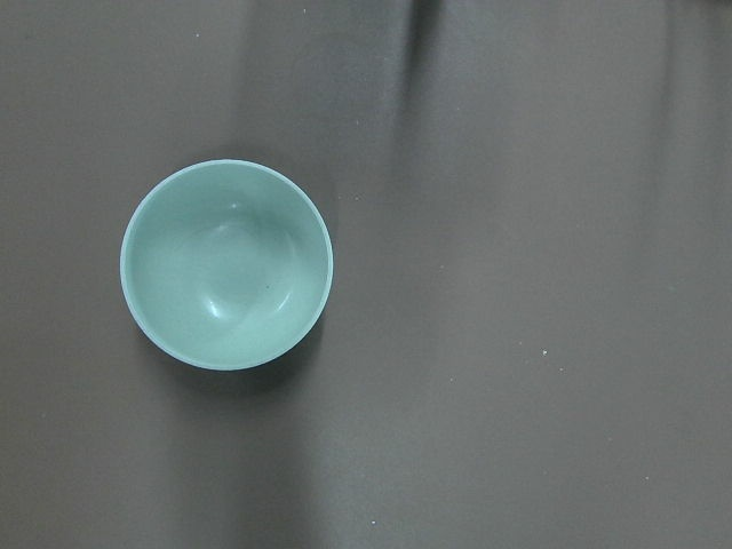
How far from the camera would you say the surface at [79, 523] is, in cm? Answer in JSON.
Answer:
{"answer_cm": 37.9}
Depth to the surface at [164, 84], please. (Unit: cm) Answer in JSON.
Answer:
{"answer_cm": 39.9}
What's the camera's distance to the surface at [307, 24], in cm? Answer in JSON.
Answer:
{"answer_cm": 40.6}
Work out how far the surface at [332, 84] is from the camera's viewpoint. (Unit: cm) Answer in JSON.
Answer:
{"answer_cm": 40.4}
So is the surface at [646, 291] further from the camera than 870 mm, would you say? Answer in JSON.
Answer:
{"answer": false}
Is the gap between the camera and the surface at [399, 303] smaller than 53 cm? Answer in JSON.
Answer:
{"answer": true}
